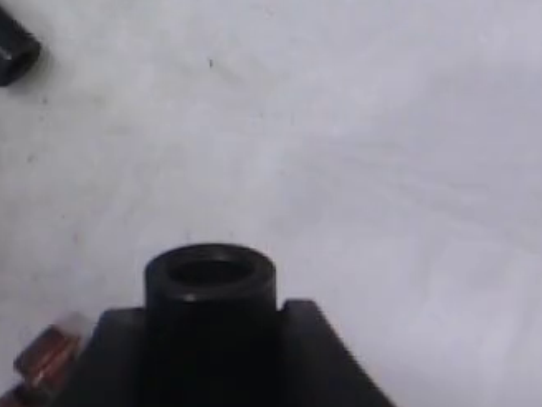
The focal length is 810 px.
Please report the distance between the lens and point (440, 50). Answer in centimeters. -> 22.0cm.
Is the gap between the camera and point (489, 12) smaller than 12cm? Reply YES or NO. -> NO.
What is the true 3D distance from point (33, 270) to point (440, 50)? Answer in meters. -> 0.129m.
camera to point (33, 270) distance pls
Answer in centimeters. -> 23.0cm.
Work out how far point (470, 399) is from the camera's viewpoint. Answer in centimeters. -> 23.0cm.
